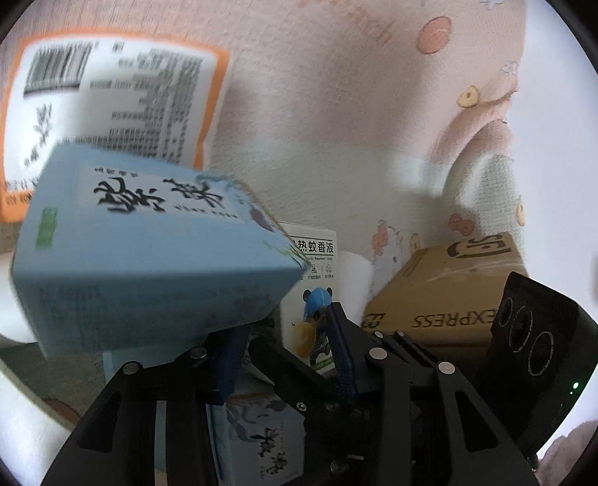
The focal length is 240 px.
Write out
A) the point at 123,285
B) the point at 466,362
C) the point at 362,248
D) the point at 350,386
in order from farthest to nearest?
1. the point at 362,248
2. the point at 466,362
3. the point at 350,386
4. the point at 123,285

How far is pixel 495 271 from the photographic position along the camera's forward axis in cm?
18.5

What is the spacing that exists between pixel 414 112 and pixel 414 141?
0.066 meters

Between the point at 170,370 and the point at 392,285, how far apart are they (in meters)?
0.279

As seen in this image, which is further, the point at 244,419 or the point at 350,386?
the point at 244,419

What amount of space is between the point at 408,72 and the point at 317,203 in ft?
0.615

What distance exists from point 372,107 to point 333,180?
98mm

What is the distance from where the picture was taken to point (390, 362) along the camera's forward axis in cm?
7.1

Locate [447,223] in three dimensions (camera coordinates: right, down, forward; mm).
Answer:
(289, -39, 393)

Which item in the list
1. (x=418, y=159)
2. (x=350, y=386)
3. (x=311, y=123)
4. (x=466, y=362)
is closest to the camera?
(x=350, y=386)

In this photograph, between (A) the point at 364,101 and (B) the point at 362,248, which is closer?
(A) the point at 364,101

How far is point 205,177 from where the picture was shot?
88 mm

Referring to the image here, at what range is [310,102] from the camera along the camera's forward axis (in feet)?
0.585

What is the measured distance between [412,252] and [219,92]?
38.6 cm

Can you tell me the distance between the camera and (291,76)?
0.489ft

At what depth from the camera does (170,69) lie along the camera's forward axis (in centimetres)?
6.4

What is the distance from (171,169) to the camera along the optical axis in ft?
0.251

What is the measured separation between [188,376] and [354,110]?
0.252 metres

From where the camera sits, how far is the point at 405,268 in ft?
1.090

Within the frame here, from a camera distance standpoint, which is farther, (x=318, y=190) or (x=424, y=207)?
(x=424, y=207)

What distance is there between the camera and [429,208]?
405 millimetres

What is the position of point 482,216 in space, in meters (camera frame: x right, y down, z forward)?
(0.342, -0.051, 0.340)

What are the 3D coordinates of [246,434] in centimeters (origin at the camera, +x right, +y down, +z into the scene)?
(-2.9, 10.9, 10.0)
